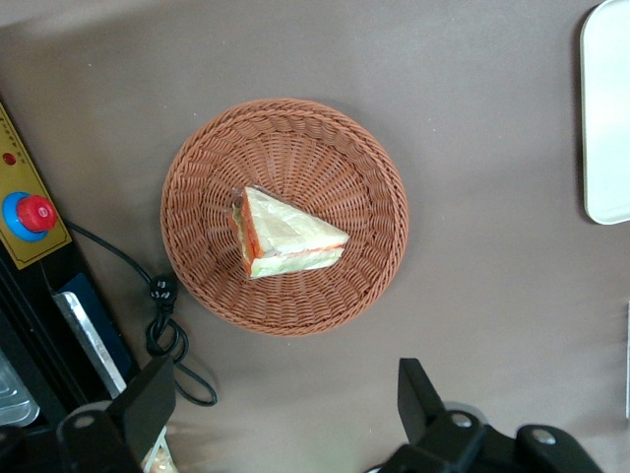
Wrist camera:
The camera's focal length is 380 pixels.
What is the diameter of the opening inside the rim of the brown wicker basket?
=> 10.9 in.
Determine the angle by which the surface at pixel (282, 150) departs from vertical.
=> 88°.
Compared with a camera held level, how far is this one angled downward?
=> 71°.
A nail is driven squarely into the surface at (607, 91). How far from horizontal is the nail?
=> 89°.
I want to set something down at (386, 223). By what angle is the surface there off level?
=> 54°.
